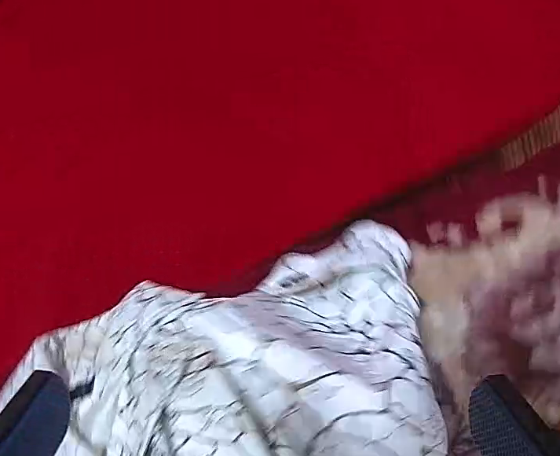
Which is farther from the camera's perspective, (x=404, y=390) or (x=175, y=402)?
(x=175, y=402)

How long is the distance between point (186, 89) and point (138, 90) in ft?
0.212

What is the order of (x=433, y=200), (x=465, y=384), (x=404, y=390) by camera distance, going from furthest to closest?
(x=433, y=200)
(x=465, y=384)
(x=404, y=390)

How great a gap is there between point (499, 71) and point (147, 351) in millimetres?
426

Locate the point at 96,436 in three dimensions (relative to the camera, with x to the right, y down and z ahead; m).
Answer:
(-0.162, 0.186, 0.380)

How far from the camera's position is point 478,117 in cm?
44.4

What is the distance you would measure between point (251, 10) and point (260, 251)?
264 millimetres

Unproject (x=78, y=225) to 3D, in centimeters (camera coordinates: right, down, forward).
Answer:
(-25.5, -0.4, 57.7)

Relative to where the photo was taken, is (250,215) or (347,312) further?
(250,215)

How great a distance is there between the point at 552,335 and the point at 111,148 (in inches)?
19.88

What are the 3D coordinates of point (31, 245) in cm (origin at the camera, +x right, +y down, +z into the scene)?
(-33.9, 2.4, 59.8)

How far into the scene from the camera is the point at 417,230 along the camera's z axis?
41.8 cm

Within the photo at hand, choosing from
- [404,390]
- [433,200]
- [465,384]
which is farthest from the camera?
[433,200]

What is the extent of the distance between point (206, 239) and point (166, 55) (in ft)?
0.714

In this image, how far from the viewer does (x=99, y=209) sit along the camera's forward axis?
0.569 meters

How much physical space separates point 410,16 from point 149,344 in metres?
0.400

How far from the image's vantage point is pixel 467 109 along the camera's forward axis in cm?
44.5

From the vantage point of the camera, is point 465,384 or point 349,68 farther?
point 349,68

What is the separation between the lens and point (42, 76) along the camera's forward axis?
1.866 feet

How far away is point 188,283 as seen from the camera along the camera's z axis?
542mm

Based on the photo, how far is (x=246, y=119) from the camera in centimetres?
50.5

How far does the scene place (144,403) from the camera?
34.6cm

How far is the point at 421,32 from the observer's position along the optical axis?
1.471ft
